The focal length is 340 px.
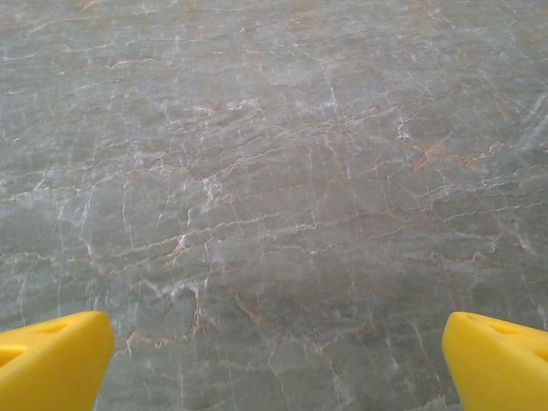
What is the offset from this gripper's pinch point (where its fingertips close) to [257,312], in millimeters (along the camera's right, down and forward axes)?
(-10, 20, 74)

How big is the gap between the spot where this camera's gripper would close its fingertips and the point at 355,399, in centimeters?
7.8

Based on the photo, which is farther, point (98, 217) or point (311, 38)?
point (311, 38)

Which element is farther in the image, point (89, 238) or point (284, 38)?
point (284, 38)

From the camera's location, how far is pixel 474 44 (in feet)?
1.02

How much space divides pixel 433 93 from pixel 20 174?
1.032 ft

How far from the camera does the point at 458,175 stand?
215 millimetres

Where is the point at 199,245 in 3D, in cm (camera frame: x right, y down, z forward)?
(-4.4, 2.4, 19.2)

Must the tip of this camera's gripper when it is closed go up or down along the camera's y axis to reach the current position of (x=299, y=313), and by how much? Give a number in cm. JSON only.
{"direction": "down", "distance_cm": 2.0}

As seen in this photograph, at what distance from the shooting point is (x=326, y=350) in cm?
15.5

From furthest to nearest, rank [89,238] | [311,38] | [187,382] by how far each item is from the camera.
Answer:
[311,38]
[89,238]
[187,382]

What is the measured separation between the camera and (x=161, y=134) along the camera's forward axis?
25.1 centimetres

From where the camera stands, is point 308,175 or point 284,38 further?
point 284,38

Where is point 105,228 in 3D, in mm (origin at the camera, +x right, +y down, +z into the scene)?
(-104, 15, 202)

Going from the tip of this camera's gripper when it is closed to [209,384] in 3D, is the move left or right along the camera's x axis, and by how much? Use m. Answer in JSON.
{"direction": "left", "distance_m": 0.031}

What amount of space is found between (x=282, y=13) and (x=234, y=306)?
12.78 inches

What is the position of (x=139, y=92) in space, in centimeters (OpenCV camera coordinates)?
(-11.7, -9.4, 28.4)

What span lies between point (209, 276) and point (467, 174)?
0.17 meters

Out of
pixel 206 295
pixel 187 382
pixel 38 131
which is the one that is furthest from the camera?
pixel 38 131

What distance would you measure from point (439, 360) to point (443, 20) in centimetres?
33.4

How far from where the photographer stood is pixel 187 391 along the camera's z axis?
14.7cm

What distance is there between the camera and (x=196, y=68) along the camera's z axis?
0.30 metres

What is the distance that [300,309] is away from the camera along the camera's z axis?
0.550 ft

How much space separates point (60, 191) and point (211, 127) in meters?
0.11

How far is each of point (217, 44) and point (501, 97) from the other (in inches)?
10.05

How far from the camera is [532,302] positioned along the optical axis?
6.48 inches

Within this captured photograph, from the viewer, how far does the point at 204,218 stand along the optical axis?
203mm
